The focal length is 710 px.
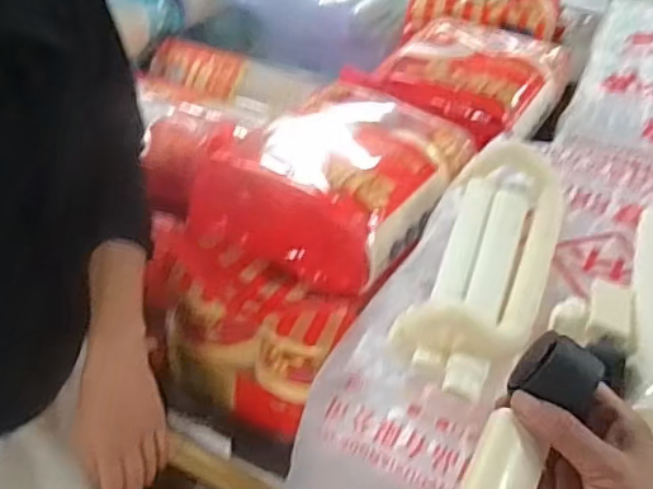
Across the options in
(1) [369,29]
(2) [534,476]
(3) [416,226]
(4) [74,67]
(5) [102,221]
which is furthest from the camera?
(1) [369,29]

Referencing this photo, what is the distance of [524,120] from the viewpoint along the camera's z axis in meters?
0.916

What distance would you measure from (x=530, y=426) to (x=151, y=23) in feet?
3.651

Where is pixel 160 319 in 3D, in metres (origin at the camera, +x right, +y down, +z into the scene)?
(-0.208, 0.095, 0.905)

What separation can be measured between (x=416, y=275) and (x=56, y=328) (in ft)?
1.145

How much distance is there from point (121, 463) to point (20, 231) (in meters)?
0.230

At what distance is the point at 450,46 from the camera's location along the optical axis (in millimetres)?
1029

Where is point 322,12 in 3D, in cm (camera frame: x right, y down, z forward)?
(-0.7, -41.6, 126.6)

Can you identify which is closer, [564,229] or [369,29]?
[564,229]

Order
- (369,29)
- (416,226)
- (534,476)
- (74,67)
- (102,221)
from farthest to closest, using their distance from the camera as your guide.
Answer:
1. (369,29)
2. (416,226)
3. (102,221)
4. (74,67)
5. (534,476)

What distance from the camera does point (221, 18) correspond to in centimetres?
138.6

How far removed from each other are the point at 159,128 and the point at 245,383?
0.332 metres

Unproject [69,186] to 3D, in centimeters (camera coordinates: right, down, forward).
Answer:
(-23.8, -5.4, 67.0)

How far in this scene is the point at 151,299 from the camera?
2.916 ft

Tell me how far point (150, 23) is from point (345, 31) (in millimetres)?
349

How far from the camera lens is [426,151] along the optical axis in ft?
2.738

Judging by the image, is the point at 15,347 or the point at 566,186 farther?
the point at 566,186

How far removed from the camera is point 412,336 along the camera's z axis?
0.620 m

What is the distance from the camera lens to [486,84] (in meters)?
0.935

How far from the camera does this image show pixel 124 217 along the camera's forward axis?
74.0 cm

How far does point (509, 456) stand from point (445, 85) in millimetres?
653

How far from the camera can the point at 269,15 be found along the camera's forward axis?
53.57 inches

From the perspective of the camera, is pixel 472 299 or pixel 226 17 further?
pixel 226 17
